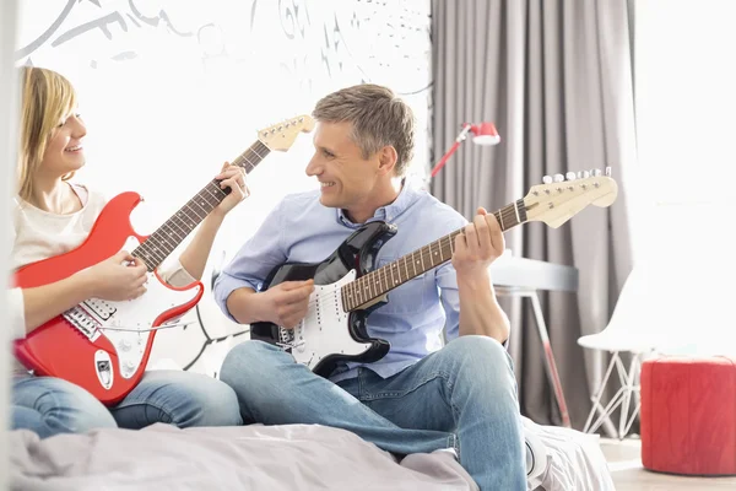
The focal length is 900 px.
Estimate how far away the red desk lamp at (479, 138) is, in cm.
308.8
